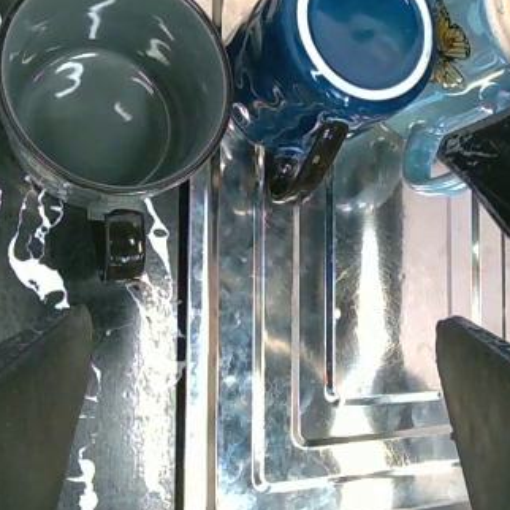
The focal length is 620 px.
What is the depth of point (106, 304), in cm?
31.2
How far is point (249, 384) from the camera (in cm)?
33.8
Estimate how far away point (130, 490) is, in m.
0.312
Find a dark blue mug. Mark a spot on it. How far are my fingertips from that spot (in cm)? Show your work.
Where the fingertips would meet: pixel (266, 326), depth ~ 14.9 cm
Dark blue mug: pixel (333, 51), depth ~ 27.2 cm
Ahead = object depth - fingertip depth = 27.2 - 14.9 = 12.3 cm
Right of the fingertips ~ 2.8 cm
Down from the fingertips ~ -10.5 cm
Total distance = sqrt(ahead**2 + right**2 + down**2) = sqrt(12.3**2 + 2.8**2 + (-10.5)**2) = 16.4 cm
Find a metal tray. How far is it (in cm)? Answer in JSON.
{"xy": [323, 461], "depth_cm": 35.2}
